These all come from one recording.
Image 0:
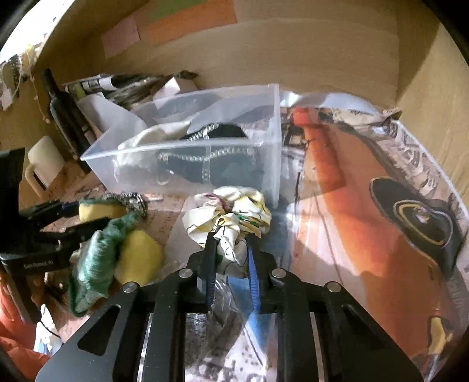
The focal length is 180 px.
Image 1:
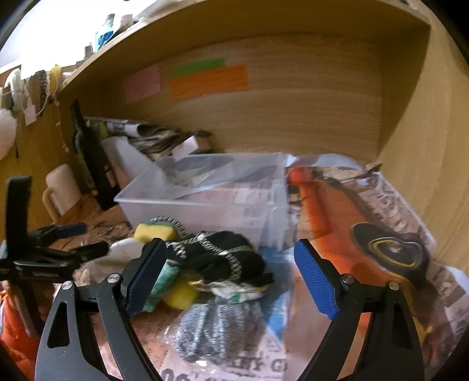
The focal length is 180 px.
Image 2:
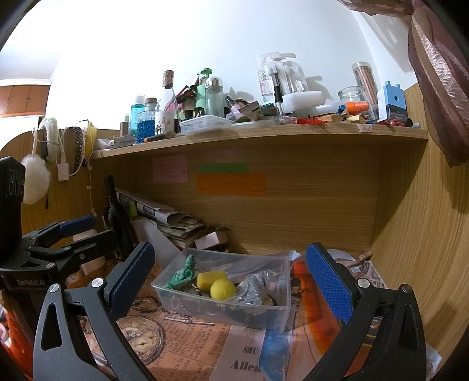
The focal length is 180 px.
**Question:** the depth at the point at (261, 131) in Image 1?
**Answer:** about 0.406 m

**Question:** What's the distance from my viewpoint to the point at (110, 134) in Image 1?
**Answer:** about 0.372 m

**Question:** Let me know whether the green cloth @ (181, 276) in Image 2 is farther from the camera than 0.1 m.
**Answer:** yes

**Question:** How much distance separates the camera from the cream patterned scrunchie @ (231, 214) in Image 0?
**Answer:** about 0.125 m

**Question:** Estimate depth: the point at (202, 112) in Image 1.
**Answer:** about 0.423 m

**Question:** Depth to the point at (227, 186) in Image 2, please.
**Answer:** about 0.513 m

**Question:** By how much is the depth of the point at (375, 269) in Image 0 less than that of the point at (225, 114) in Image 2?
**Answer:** 0.281 m

